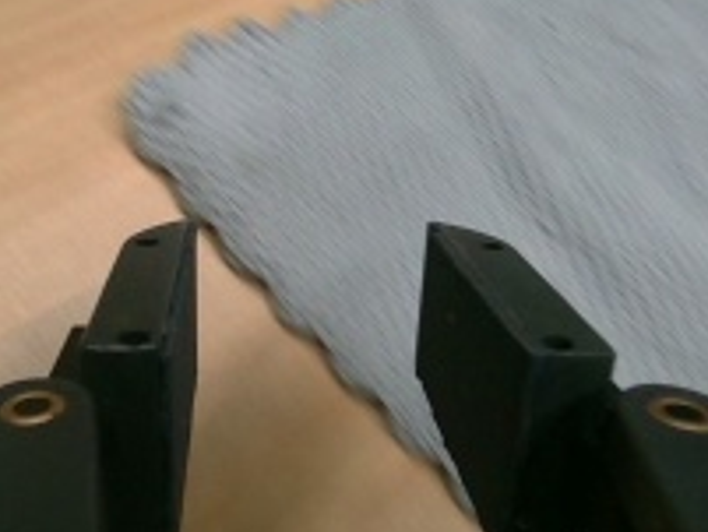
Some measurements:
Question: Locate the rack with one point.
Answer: This image doesn't seem to have a rack in it.

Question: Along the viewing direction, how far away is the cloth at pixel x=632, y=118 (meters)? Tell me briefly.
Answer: 0.179 m or so.

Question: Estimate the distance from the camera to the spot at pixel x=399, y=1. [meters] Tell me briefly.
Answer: The spot at pixel x=399, y=1 sits about 0.176 m away.

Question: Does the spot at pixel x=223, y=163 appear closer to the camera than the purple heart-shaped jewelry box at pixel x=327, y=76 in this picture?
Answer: I can't find the purple heart-shaped jewelry box in this picture.

